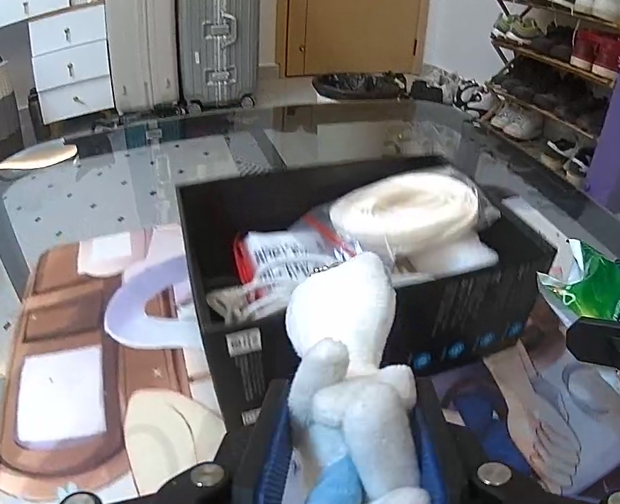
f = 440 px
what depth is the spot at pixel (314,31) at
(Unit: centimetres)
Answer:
about 219.2 centimetres
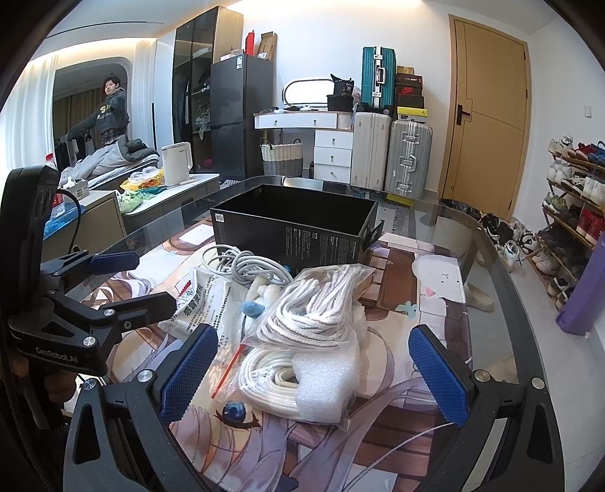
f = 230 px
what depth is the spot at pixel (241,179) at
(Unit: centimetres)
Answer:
about 226.9 centimetres
